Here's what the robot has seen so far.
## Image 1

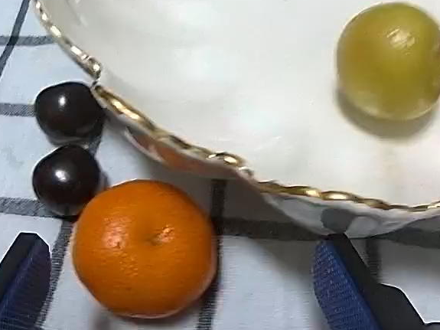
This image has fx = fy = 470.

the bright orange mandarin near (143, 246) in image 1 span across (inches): 2
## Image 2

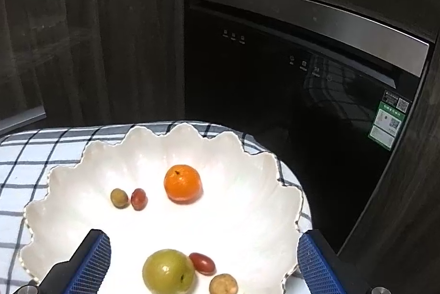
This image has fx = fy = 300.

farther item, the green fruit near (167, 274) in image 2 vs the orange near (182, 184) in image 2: orange
